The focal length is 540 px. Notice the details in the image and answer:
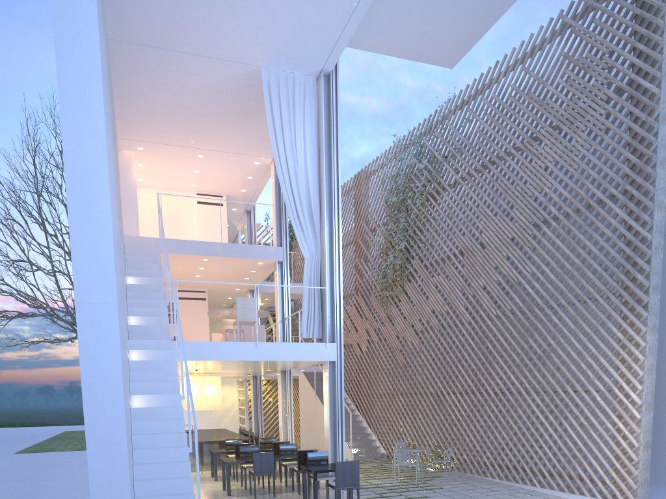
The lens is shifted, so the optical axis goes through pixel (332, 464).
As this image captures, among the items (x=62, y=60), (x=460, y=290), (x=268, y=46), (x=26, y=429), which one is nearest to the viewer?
(x=62, y=60)

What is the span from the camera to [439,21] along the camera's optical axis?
4.41 metres

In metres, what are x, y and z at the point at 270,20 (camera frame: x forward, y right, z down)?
(4.05, -0.47, -3.36)

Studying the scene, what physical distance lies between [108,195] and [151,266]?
3306 millimetres

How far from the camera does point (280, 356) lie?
15.9 feet

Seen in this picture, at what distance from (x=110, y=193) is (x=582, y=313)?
380 centimetres

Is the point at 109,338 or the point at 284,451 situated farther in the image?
the point at 284,451

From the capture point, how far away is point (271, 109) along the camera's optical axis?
470 cm

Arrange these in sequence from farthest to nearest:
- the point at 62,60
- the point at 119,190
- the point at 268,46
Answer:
1. the point at 119,190
2. the point at 268,46
3. the point at 62,60

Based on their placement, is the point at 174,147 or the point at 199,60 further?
the point at 174,147

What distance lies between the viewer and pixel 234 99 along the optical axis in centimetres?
512

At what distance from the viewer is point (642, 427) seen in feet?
13.9

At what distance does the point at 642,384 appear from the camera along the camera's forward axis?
4.20 m

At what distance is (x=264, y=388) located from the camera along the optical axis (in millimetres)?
10588

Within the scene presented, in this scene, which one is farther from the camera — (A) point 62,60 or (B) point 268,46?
(B) point 268,46

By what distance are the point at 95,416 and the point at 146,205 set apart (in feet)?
18.9

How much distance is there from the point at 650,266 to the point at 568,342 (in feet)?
2.87

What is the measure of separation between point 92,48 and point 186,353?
231cm

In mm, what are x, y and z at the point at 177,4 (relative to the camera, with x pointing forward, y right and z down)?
(3868, -1126, -3325)

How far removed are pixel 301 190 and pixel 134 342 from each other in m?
2.04

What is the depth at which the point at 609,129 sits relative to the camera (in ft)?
14.1

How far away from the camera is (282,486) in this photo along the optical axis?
539 centimetres

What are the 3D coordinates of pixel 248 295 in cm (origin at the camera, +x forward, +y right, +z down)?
(833, -131, -262)
